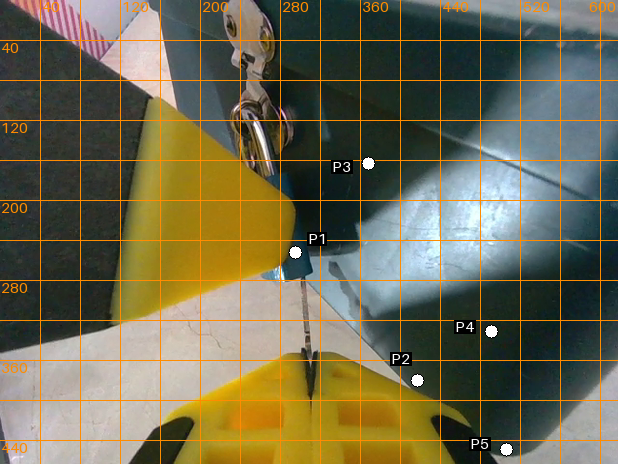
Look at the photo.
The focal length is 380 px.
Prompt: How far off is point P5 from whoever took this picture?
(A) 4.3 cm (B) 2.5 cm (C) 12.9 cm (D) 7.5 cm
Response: D

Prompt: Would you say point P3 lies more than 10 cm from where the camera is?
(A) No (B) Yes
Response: A

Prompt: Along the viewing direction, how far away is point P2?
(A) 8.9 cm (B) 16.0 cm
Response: A

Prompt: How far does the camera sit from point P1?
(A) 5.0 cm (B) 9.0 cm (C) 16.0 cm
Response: B

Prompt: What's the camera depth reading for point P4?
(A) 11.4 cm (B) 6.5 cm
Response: B

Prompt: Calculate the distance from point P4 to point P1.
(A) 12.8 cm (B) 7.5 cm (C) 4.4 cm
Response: C

